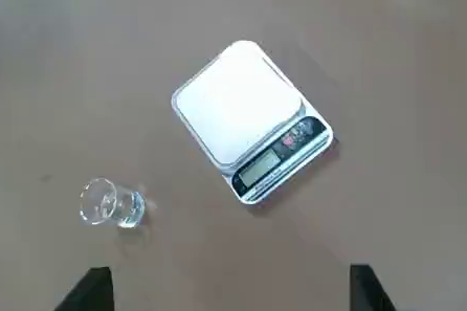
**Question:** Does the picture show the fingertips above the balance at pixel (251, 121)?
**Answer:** No.

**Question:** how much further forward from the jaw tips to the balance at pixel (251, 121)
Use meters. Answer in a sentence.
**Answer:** The gripper's remaining advance to be level with the balance at pixel (251, 121) is 0.377 meters.

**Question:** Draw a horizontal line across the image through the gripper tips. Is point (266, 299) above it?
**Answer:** No.

